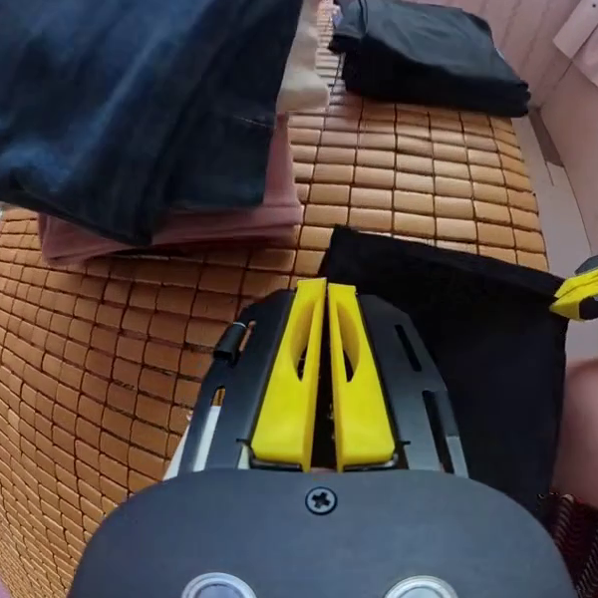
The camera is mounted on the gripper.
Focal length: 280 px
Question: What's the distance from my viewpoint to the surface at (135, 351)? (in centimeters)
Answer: 23.1 cm

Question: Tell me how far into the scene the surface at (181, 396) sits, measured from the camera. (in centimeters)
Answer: 21.4 cm

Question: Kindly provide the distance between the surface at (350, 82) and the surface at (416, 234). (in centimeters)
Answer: 22.7 cm

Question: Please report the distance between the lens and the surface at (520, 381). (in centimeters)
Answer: 17.1 cm

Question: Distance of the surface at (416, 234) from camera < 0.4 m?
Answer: yes

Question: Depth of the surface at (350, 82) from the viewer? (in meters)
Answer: 0.283 m

